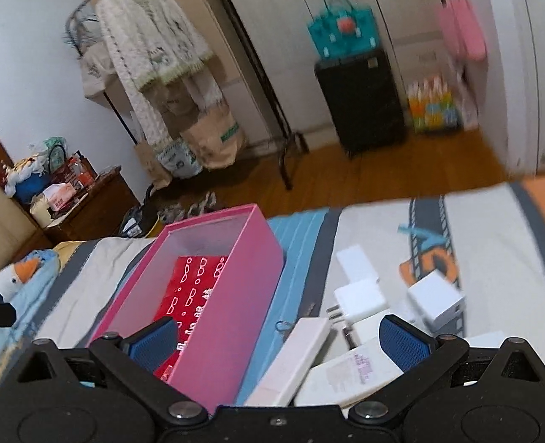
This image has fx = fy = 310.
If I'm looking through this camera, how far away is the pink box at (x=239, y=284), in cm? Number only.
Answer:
39.2
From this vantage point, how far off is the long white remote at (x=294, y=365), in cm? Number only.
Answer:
31.8
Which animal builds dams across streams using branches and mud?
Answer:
Beavers build dams across streams using branches and mud.
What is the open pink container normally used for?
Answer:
It is normally used for holding or storing things.
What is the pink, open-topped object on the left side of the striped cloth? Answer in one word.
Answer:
Box
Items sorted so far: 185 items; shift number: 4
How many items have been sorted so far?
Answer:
So far, 185 items have been sorted.
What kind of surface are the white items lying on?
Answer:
A striped cloth
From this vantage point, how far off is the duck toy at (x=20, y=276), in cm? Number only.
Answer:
82.4
